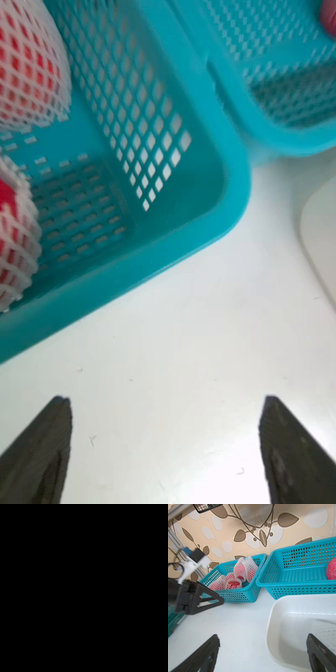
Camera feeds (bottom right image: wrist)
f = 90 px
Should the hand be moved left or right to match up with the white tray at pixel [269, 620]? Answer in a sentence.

The white tray at pixel [269, 620] lies to the gripper's right.

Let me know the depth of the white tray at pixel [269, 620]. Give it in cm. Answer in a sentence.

The camera's distance to the white tray at pixel [269, 620] comes out to 24.0 centimeters.

